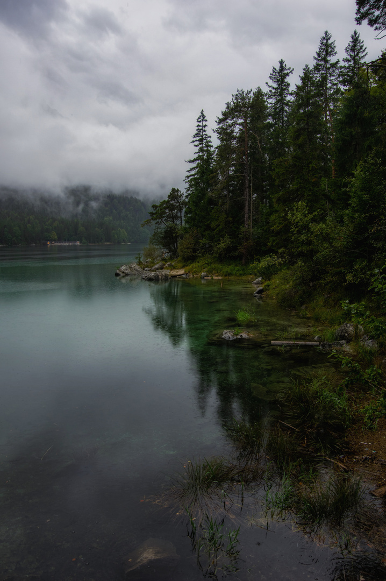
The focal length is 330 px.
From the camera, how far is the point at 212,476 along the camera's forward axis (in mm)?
5590

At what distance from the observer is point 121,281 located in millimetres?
38344

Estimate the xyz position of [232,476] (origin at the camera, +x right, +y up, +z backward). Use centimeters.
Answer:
(68, -321, -565)

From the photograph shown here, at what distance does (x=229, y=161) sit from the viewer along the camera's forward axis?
34.2 metres

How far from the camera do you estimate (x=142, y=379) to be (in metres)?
10.6

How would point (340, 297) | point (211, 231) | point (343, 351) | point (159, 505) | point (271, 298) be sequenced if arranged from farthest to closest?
point (211, 231) → point (271, 298) → point (340, 297) → point (343, 351) → point (159, 505)

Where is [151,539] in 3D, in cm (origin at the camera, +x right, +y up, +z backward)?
(-57, -347, -455)

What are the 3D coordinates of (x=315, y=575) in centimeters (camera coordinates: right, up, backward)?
(146, -338, -388)

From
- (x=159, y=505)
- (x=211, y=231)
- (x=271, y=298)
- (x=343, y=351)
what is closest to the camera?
(x=159, y=505)

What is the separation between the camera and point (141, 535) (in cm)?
462

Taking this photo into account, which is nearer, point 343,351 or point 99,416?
point 99,416

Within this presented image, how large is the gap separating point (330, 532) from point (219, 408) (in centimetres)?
430

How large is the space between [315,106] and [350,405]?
2239 cm

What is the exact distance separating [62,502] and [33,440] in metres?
2.32

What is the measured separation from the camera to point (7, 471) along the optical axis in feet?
20.0

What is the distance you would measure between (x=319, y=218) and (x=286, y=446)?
694 inches

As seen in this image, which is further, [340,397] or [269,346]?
[269,346]

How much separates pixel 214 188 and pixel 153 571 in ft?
120

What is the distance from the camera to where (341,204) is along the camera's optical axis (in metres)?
21.1

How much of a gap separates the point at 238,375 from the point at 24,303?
19.3 meters

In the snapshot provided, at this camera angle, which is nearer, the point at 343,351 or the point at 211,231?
the point at 343,351

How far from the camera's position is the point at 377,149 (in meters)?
19.4

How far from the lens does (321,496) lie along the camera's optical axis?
4.77 metres
